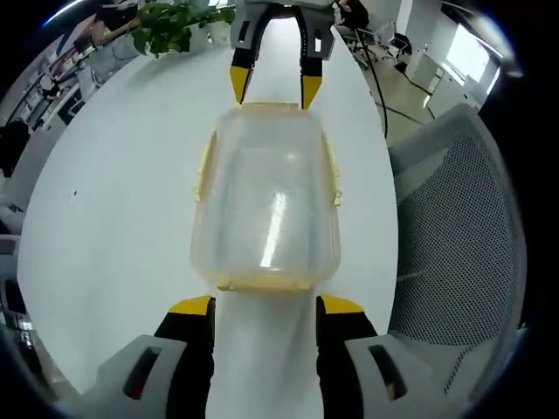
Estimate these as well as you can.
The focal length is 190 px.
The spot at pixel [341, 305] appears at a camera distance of 0.09m.
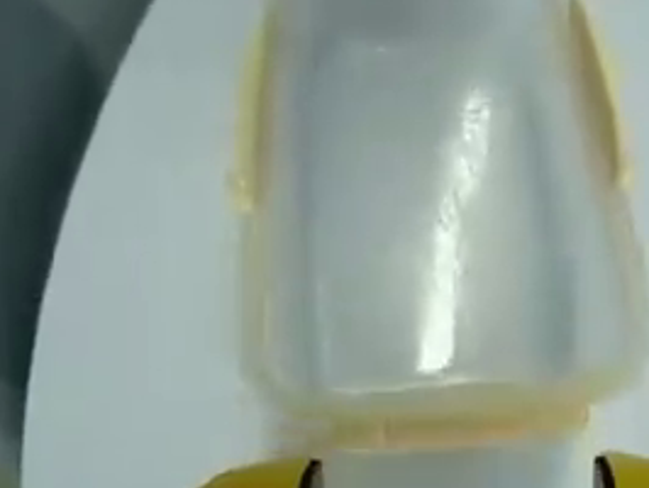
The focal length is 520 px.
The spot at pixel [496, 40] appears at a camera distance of 0.23m.
